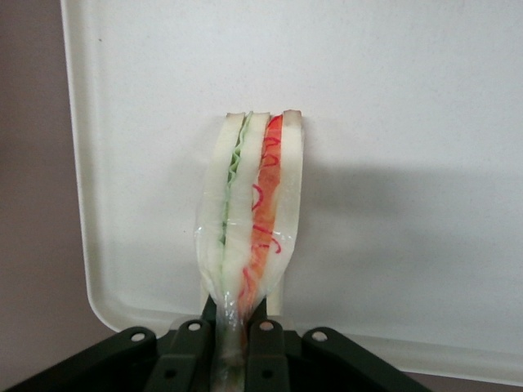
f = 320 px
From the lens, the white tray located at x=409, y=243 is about 22 centimeters away.
